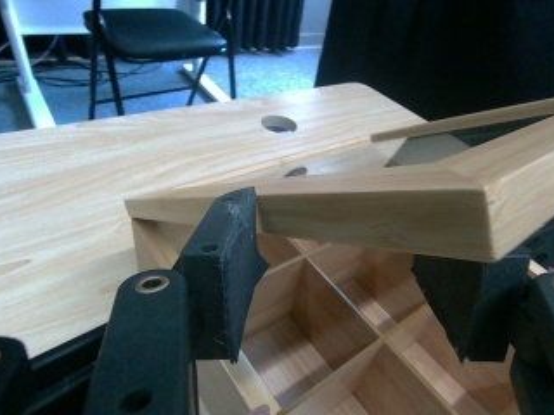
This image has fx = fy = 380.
Which has more distance from the camera: the point at (276,130) or the point at (321,82)? Reply in plain English.
=> The point at (321,82), I'd say.
Which is nearest the camera out of the point at (83,177) and the point at (317,30)? Reply in plain English.
=> The point at (83,177).
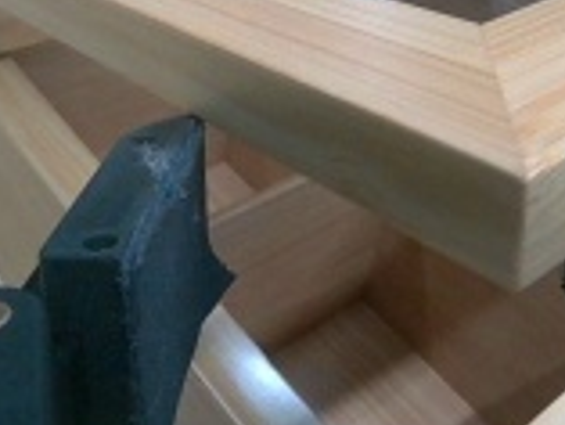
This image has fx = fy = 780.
Which has more distance from the camera: the point at (59,268) or the point at (196,117)? Reply in plain English.
=> The point at (196,117), I'd say.
Which is nearest the camera out of the point at (548,235) and the point at (48,12)? Reply in plain English.
=> The point at (548,235).
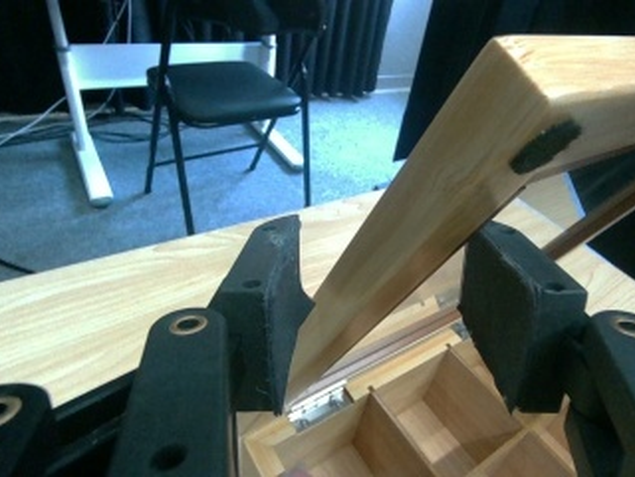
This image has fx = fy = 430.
Which has more distance from the camera: the point at (18,142) or the point at (48,326)? Reply in plain English.
=> The point at (18,142), I'd say.
Which is nearest the camera out of the point at (108,217) and the point at (22,136)? Reply in plain English.
=> The point at (108,217).
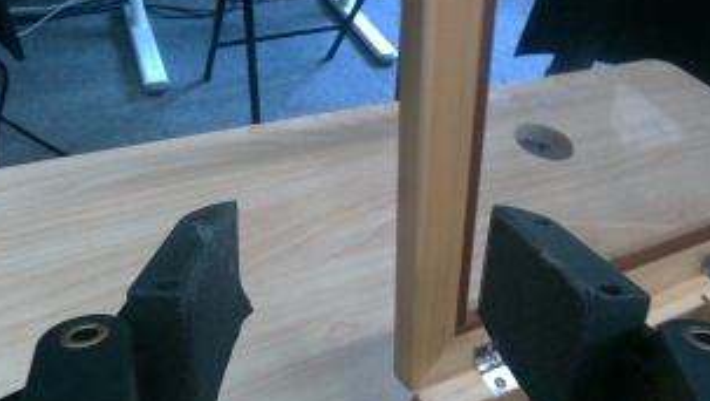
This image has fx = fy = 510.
Which has more distance from the camera: the point at (277,3) or the point at (83,291)? Reply in plain English.
=> The point at (277,3), I'd say.
Which is nearest the camera out of the point at (594,376) and the point at (80,59)? Reply in plain English.
=> The point at (594,376).
